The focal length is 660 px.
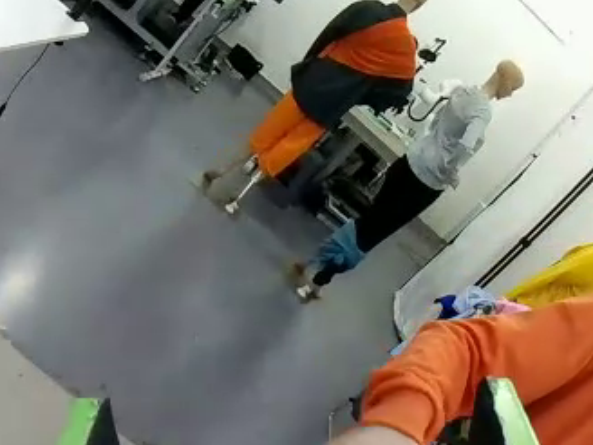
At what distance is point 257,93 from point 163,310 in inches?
141.99

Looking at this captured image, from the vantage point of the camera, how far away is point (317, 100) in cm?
334.7

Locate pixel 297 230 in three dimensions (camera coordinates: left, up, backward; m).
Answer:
(-0.007, -0.052, -4.156)

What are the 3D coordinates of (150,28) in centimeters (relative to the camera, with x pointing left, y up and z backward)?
(107.1, 144.8, -464.1)

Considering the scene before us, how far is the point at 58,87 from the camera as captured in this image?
329.3 centimetres

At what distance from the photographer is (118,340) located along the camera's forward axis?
225.8 centimetres

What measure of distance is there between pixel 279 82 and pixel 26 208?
3.771 m

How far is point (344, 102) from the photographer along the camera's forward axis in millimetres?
3356

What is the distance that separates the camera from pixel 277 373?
280.6 cm

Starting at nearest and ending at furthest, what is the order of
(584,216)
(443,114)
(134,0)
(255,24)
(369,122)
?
(443,114) < (584,216) < (369,122) < (134,0) < (255,24)

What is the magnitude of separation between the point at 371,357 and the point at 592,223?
1.460 m

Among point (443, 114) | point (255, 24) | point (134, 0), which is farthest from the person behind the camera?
point (255, 24)

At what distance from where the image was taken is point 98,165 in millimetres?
3028

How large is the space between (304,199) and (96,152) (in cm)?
182.4

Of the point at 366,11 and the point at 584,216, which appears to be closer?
the point at 366,11

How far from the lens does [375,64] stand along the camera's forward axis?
3.270m

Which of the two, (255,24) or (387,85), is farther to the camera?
(255,24)

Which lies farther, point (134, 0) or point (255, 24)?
point (255, 24)

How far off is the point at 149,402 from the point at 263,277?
1.316 metres

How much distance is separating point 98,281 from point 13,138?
815 millimetres

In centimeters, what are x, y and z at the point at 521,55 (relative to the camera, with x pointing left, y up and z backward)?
(-192.5, 139.8, -522.0)

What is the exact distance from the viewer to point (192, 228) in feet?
10.613

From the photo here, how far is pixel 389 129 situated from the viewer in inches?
172.21
